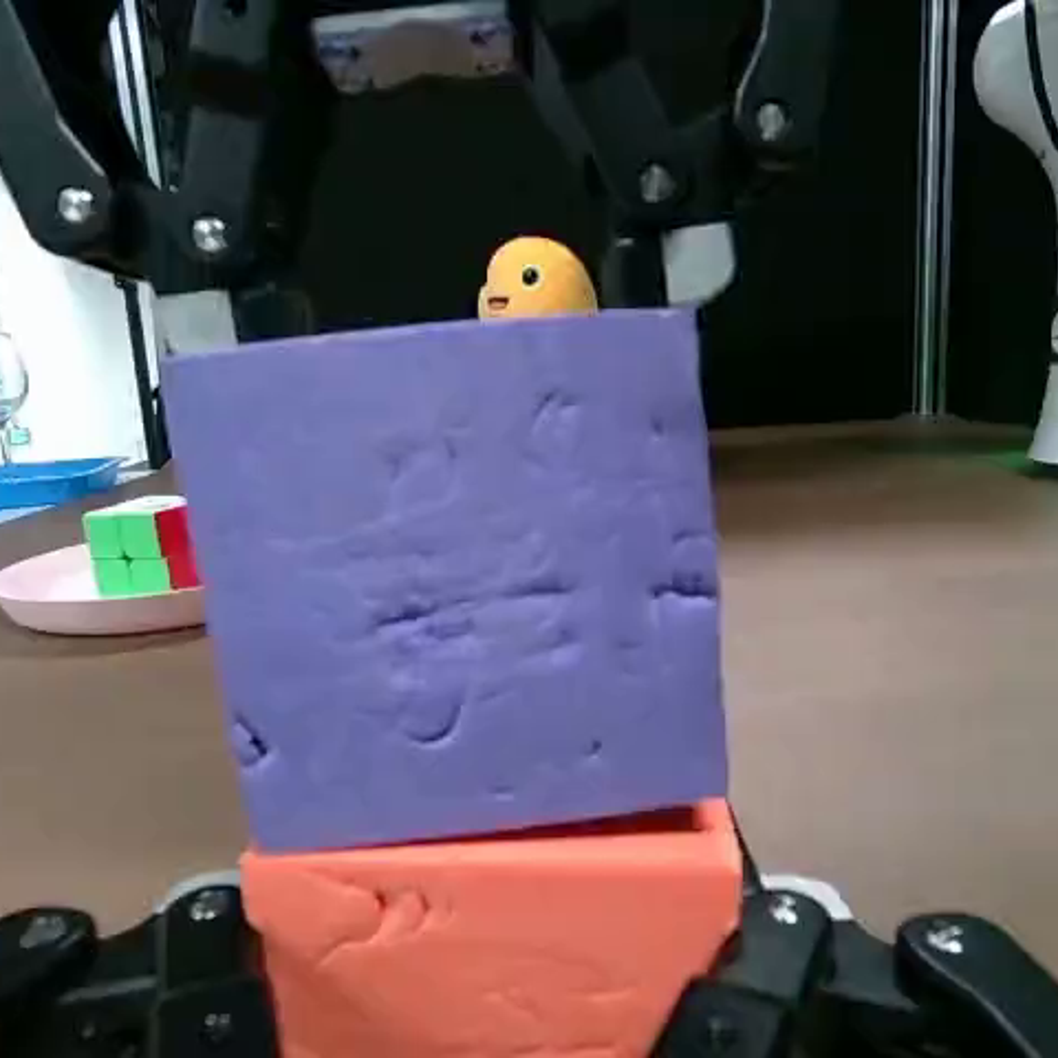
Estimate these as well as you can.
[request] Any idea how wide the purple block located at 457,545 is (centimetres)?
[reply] That'd be about 5.8 centimetres.
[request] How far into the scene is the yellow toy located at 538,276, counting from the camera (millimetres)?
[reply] Roughly 800 millimetres from the viewpoint.
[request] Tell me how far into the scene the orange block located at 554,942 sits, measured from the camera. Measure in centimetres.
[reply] 10.2 centimetres, roughly.
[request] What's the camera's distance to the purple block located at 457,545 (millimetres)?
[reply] It's roughly 97 millimetres from the lens.
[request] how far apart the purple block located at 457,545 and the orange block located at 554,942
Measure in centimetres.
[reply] Estimated: 4.9 centimetres.
